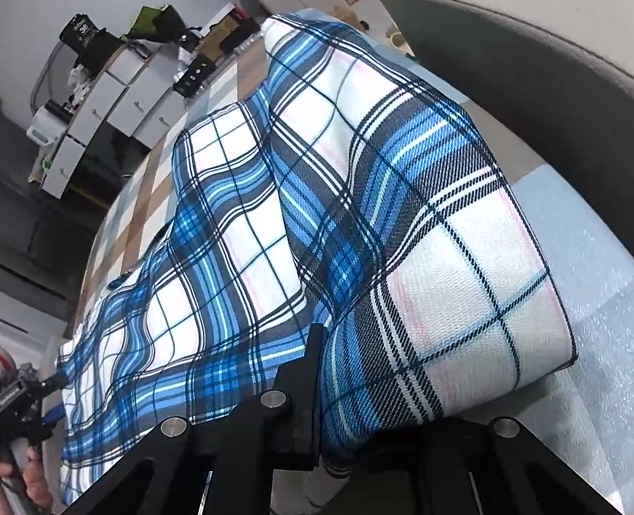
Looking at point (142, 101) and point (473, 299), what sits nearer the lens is point (473, 299).
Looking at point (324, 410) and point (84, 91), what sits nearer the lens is point (324, 410).
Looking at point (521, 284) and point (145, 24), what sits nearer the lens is point (521, 284).
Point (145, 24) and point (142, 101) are 376mm apart.
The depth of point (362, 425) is 70mm.
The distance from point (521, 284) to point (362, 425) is 49mm.
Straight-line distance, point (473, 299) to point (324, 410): 48mm.
